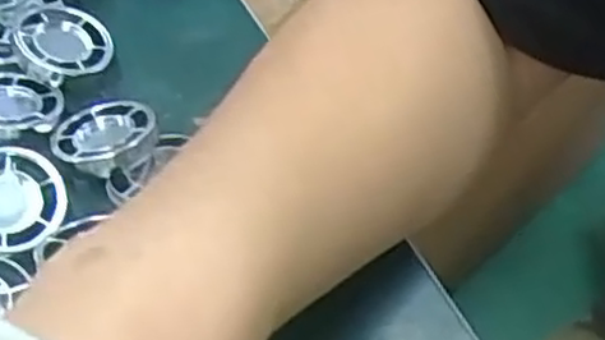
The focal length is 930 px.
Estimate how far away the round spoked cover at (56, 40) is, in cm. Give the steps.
Edges: (13, 27), (114, 52)
True size ≈ 4.3 cm
Size in the image = √((114 - 13)² + (52 - 27)²) = 104 px
Distance = focal length × true size / size in the image = 930 × 4.3 / 104 = 38.5 cm
